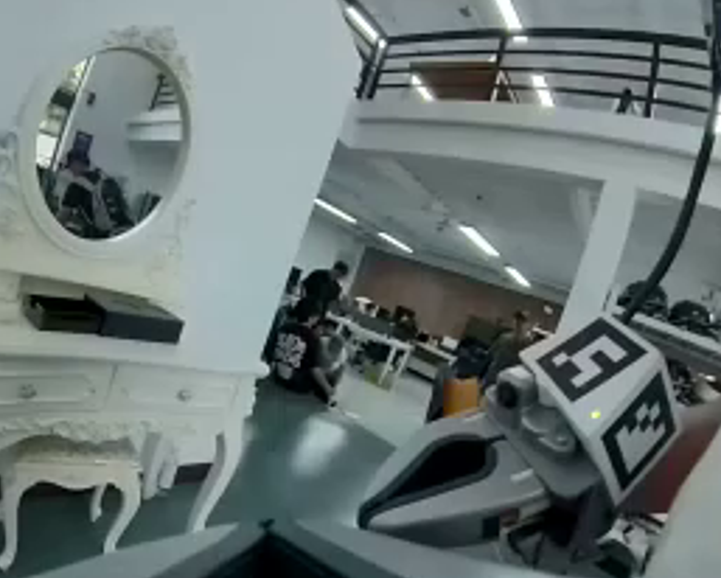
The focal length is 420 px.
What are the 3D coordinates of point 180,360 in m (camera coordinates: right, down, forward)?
(-0.472, 0.190, 1.039)

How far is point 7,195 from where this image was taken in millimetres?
868

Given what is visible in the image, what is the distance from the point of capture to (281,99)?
1636 millimetres

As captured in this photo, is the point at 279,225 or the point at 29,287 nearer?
the point at 29,287

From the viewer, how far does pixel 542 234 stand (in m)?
5.426

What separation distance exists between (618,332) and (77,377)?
3.157ft

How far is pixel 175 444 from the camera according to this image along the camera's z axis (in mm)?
1625

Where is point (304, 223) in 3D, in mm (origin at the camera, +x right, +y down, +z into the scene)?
(-251, -307, 1939)

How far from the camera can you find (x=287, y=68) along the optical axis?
161.8cm

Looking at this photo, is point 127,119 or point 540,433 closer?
point 540,433

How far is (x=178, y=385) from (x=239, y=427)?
0.322m

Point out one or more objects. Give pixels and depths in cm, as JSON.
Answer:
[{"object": "box", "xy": [88, 315], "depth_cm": 90.4}]

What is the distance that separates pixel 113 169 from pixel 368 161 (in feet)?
13.074

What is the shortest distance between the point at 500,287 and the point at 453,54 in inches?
145.44

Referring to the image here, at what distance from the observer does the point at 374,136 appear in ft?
14.668

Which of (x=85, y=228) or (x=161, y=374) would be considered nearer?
(x=161, y=374)

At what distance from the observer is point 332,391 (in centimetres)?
396.9

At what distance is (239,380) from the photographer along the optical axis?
3.949ft
